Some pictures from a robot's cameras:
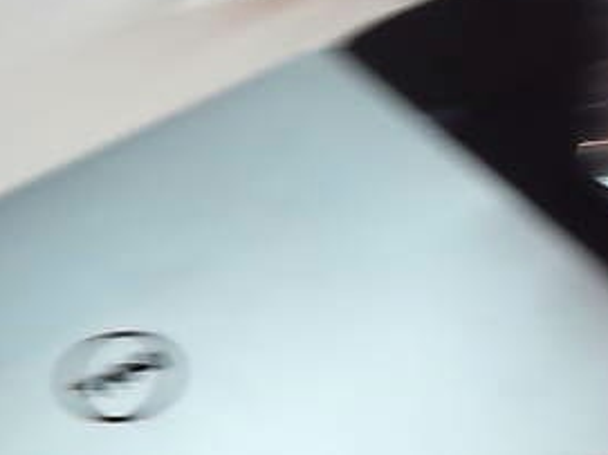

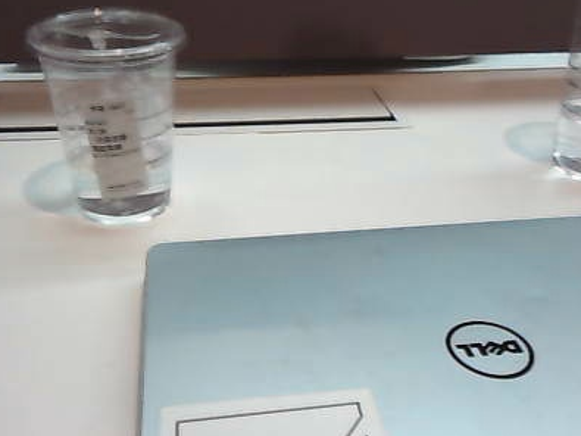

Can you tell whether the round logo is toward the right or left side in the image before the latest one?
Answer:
Left
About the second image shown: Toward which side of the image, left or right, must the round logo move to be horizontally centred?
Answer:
Left
